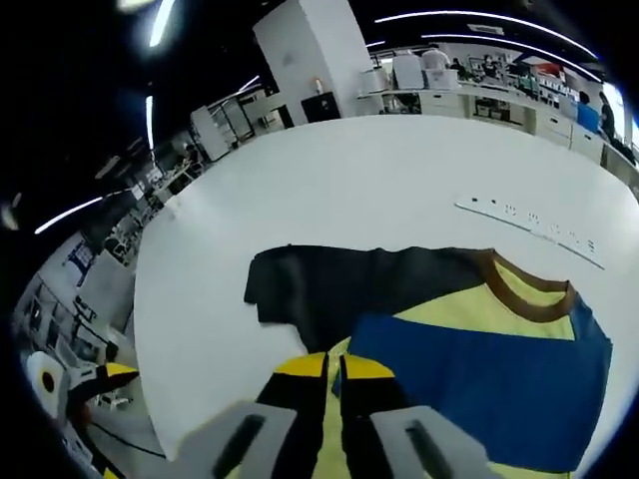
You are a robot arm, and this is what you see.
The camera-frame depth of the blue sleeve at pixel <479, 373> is 0.12 m.
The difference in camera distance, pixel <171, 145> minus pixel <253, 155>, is 2.87 m.
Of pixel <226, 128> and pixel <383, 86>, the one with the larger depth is pixel <226, 128>.
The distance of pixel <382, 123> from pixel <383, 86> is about 1.60 m.
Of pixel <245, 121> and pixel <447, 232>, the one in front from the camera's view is pixel <447, 232>.
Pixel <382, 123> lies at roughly 0.68 m from the camera.
